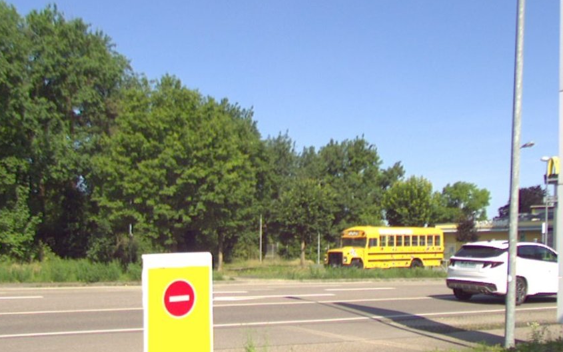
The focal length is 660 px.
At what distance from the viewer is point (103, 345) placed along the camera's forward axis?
30.1 feet

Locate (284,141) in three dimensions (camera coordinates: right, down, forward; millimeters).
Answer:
(259, -3658, 76279)

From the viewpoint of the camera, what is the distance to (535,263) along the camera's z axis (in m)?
18.0

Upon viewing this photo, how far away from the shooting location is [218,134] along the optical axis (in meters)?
32.5

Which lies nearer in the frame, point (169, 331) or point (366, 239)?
point (169, 331)

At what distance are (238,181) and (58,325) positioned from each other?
21256mm

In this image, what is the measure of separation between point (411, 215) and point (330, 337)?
35.8 meters

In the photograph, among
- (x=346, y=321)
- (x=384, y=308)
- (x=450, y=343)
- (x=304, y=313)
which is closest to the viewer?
(x=450, y=343)

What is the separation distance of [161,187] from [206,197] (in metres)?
2.10

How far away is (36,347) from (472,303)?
12.4 meters

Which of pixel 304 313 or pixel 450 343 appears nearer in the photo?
pixel 450 343

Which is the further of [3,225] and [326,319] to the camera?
[3,225]

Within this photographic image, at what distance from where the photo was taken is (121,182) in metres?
31.3

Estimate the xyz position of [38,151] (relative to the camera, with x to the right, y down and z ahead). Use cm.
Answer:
(-1342, -133, 3623)

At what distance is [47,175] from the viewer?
35.8 m

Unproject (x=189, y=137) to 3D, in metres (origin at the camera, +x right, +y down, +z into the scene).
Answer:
(-4.27, -1.70, 30.88)

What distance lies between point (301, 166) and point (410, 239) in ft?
108

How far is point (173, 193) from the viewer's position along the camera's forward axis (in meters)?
30.2

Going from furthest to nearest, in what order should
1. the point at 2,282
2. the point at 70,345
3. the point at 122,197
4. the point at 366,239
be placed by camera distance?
the point at 366,239, the point at 122,197, the point at 2,282, the point at 70,345

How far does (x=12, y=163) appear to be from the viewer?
113ft

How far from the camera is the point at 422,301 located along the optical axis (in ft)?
58.2

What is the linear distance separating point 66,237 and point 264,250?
35.4 m

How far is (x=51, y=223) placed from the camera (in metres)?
47.5
